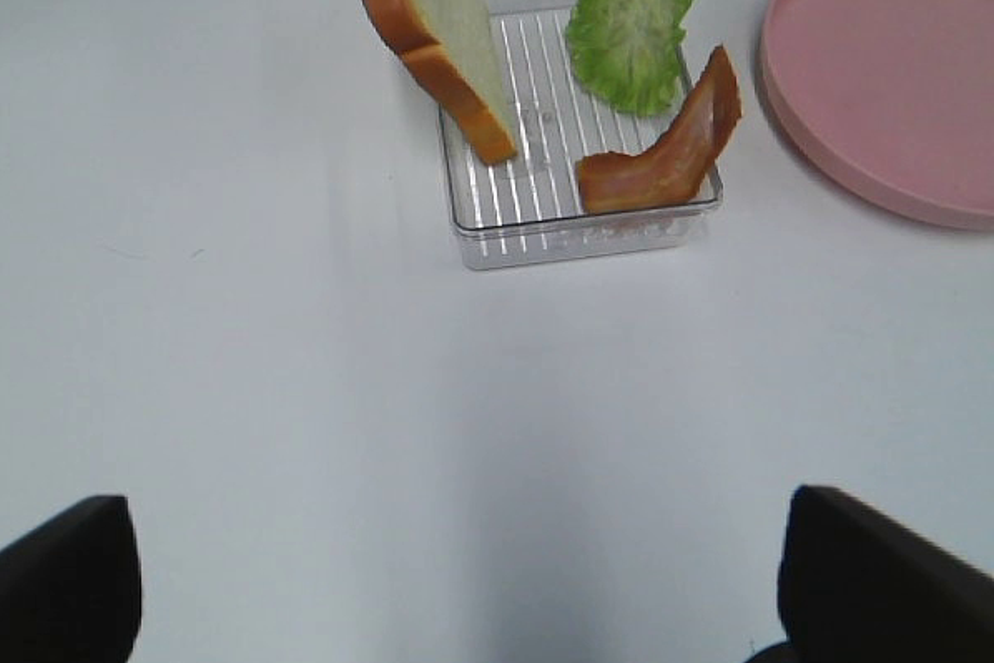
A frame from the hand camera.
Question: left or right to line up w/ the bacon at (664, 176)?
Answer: Right.

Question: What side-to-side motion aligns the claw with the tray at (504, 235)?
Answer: 2.6 cm to the right.

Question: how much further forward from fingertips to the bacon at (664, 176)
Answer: Around 34.1 cm.

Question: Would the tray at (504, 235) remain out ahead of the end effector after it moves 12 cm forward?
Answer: Yes.

